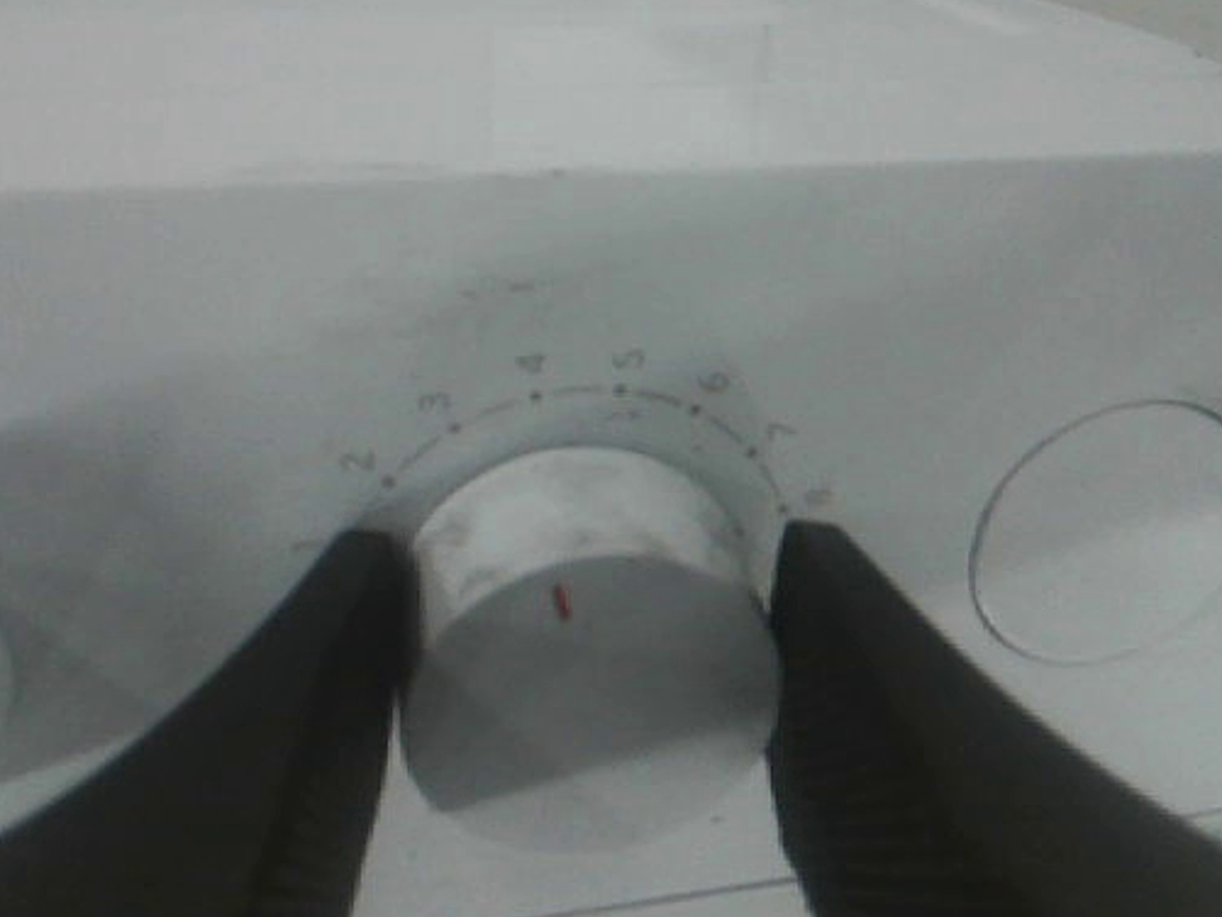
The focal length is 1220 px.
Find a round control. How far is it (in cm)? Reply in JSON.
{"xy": [591, 696], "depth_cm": 10.8}
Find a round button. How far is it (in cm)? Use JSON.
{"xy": [1118, 528], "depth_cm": 13.8}
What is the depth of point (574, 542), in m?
0.105
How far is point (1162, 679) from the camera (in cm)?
14.8
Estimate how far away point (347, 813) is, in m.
0.094
